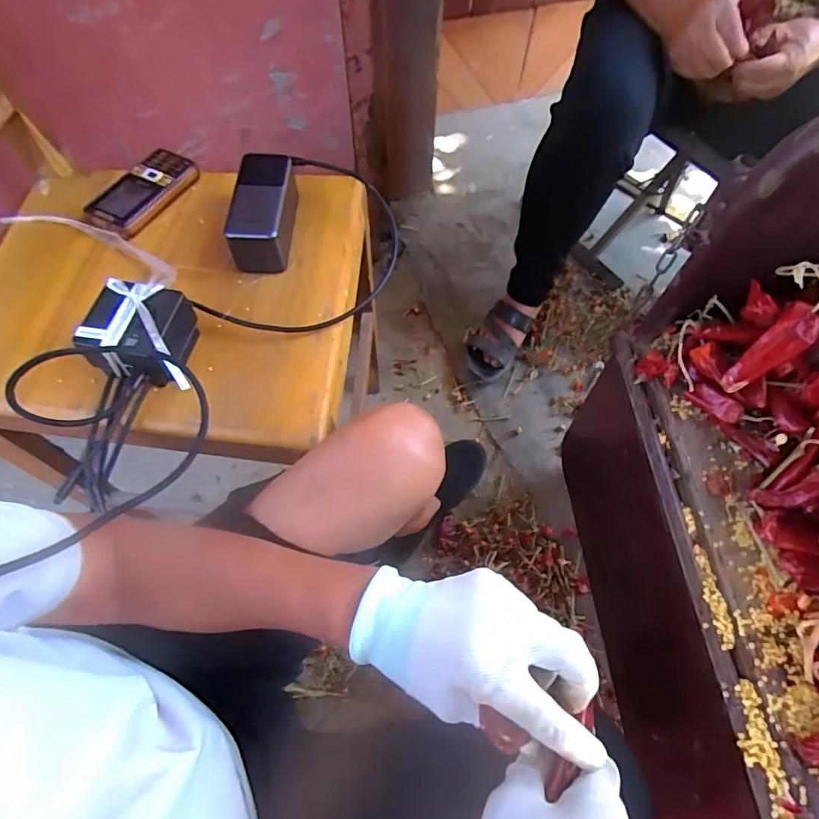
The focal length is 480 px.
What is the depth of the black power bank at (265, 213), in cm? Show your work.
Edge pixels: (271, 154), (252, 274)
Physical span: about 13.2 cm
Span in the image = sqrt((271 - 252)^2 + (274 - 154)^2) = 121 px
Depth = focal length * physical span / span in the image = 480 * 13.2 / 121 = 52.4 cm
